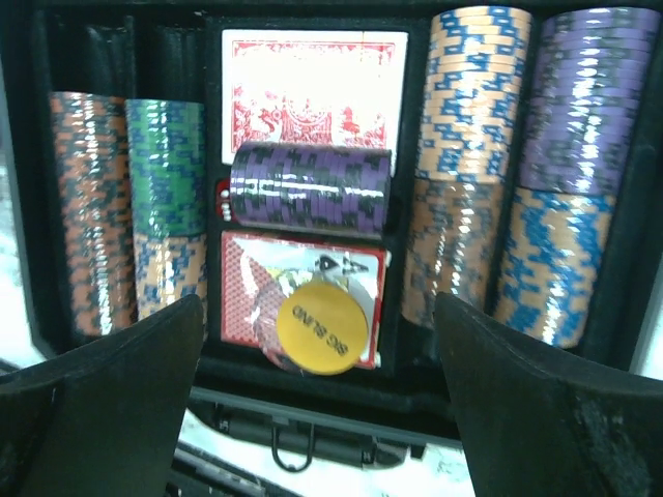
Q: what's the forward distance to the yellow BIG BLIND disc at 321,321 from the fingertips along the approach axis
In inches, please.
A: 1.0
